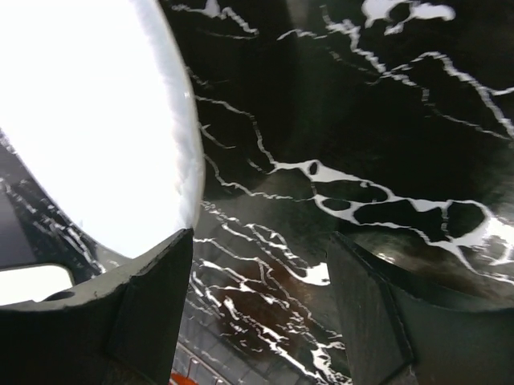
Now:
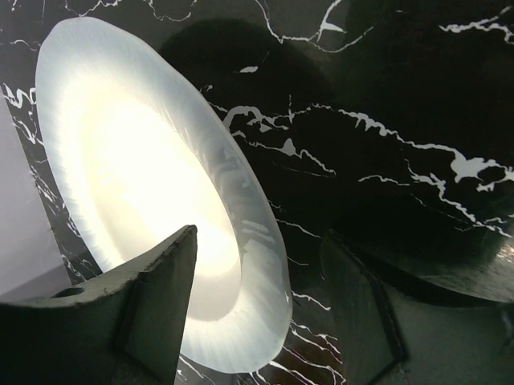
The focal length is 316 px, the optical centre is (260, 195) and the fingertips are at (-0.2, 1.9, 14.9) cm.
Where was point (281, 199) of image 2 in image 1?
[208, 73]
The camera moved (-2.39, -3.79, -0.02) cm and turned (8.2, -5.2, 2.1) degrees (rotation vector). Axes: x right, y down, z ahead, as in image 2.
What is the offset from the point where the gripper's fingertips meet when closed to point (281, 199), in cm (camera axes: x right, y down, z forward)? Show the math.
Same point in image 1: (208, 73)
Lens distortion: small
With the camera's turn undone = (208, 73) rotated by (-8.2, 5.2, -2.1) degrees = (235, 125)
Disparity in y = 125 - 199 = -74 px
Pixels from centre = 125 - 195 = -70 px
Depth = (focal length * move down - pixels from centre * move ahead) / disparity = (316 * (-3.79) - (-70) * (-0.02)) / (-74) = (-1197.64 - 1.4) / (-74) = -1199.04 / (-74) = 16.2 cm
Right of the camera = (x - centre x) * depth / focal length = (281 - 260) * 16.2 / 316 = 1.1 cm
Down from the camera = (y - centre y) * depth / focal length = (199 - 195) * 16.2 / 316 = 0.2 cm
From the fingertips = (right, down, depth) - fingertips = (1.1, 0.2, 16.2) - (-0.2, 1.9, 14.9) = (1.3, -1.7, 1.3) cm
Between the fingers? no
